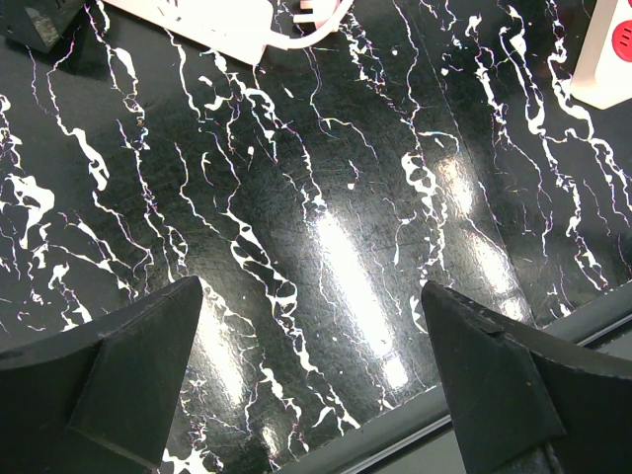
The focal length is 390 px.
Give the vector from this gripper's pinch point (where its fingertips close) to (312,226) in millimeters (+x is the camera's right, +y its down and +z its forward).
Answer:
(-2, -31, 182)

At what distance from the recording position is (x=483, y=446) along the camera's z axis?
9.6cm

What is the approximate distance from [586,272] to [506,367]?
1.171 feet

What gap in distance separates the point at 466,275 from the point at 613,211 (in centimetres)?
16.5

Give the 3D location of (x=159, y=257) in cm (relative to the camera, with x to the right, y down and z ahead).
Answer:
(-12.9, 1.4, 31.3)

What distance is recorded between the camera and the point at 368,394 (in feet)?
1.113

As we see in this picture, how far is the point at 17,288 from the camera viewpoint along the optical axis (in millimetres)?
299

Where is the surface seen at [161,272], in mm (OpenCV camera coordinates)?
(-128, 26, 314)

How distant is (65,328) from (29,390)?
291 millimetres

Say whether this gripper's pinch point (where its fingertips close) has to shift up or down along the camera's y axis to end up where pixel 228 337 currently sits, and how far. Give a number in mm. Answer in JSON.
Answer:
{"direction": "down", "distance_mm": 62}

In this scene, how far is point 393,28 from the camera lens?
0.339 metres

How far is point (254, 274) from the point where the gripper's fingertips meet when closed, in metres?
0.183

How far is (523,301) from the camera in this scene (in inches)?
14.14

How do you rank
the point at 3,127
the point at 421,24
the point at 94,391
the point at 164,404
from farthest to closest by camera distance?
the point at 421,24, the point at 3,127, the point at 164,404, the point at 94,391

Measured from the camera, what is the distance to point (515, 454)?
81 mm

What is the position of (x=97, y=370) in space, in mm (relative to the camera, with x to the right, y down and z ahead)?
(-46, 27, 80)

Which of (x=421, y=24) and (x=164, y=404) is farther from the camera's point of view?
(x=421, y=24)

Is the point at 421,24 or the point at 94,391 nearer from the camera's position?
the point at 94,391

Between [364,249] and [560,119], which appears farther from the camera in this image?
[560,119]

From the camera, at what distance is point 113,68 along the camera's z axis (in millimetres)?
307

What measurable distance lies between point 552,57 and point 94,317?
0.469 m

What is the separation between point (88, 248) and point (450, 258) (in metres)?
0.307

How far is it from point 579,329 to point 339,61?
340mm

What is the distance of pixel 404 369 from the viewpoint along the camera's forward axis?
13.53 inches

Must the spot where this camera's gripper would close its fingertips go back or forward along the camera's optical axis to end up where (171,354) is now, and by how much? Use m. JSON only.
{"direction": "back", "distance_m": 0.030}

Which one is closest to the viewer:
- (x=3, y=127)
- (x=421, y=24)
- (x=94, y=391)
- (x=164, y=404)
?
(x=94, y=391)

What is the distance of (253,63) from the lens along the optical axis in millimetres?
315
